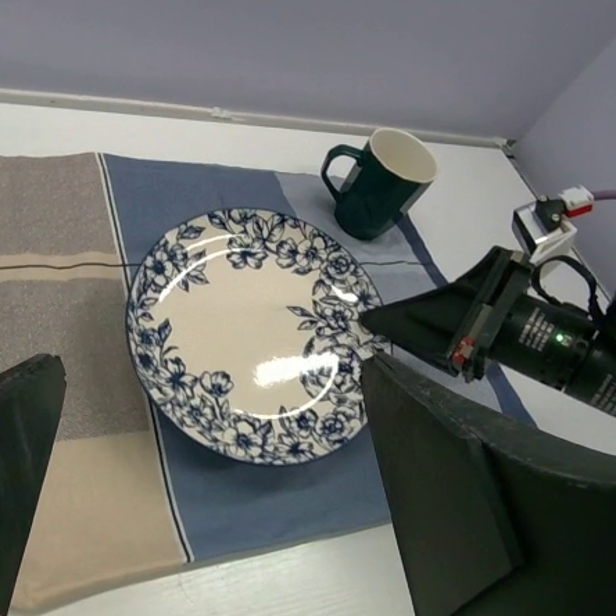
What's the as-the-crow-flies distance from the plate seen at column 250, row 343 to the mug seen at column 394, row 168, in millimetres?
It's about 282 mm.
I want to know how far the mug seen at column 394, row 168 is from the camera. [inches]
23.0 in, roughly.
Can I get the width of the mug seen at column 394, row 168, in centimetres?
roughly 11.3 cm
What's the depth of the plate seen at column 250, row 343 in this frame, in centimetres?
43.3 cm or so.
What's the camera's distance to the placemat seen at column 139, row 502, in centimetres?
Roughly 39.4 cm.
